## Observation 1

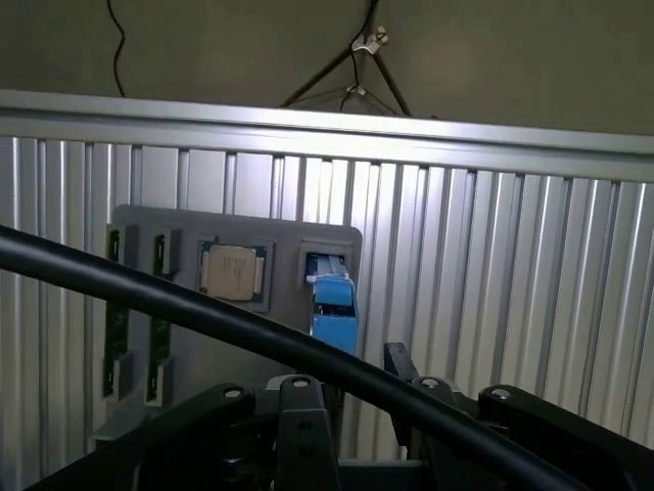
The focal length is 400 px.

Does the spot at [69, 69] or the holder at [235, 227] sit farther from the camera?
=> the spot at [69, 69]
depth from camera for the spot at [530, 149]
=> approximately 33 cm
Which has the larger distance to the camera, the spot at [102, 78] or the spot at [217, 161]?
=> the spot at [102, 78]
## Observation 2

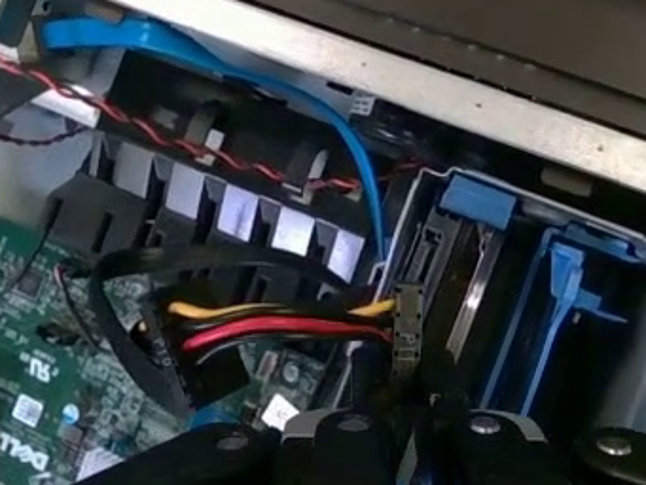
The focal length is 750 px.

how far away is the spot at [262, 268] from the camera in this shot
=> approximately 25 cm
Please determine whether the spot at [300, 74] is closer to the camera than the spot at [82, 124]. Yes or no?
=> yes
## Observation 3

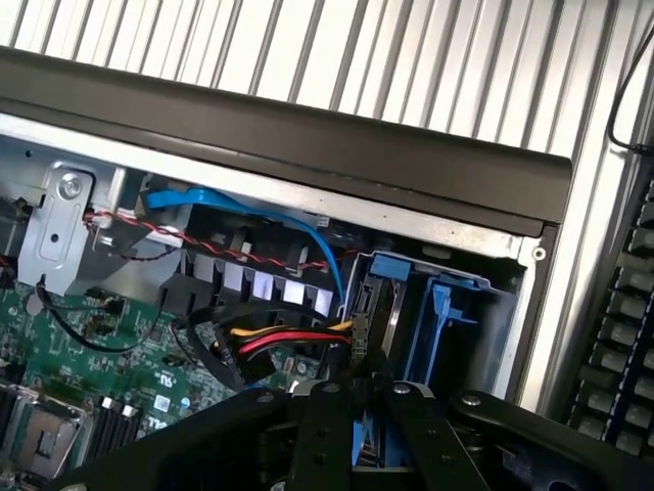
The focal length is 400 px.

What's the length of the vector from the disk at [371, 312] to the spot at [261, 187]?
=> approximately 8 cm
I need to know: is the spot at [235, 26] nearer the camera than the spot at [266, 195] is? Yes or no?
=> no
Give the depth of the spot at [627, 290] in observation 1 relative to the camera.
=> approximately 34 cm
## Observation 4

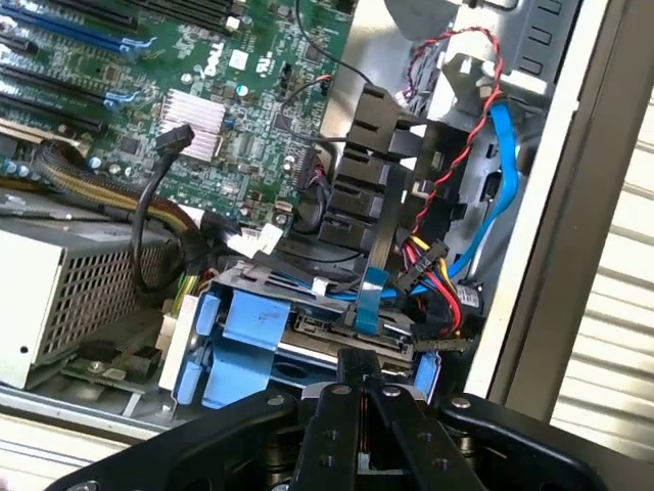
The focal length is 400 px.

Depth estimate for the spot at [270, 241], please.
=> approximately 26 cm
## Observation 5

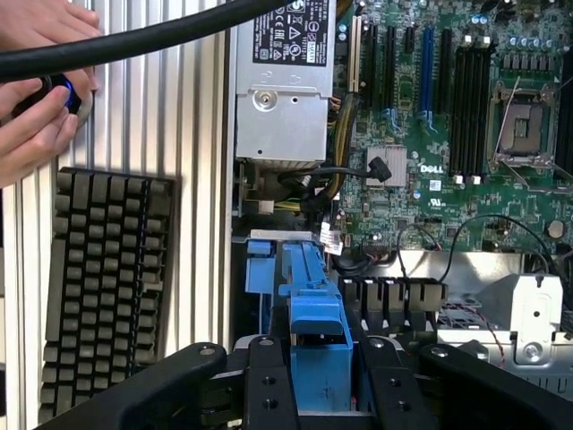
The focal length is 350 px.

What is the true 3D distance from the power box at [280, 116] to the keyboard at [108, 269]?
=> approximately 26 cm
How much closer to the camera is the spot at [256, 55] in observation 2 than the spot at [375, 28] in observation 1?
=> 56 cm
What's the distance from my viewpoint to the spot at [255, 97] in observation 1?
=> approximately 115 cm
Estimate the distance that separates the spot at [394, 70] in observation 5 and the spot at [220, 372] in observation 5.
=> approximately 38 cm
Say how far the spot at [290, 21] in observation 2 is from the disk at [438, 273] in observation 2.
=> approximately 7 cm
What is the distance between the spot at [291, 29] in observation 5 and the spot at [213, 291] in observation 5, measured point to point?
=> approximately 29 cm
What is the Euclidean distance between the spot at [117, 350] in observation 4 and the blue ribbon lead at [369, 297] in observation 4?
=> approximately 14 cm
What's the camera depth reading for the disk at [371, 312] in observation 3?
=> approximately 18 cm
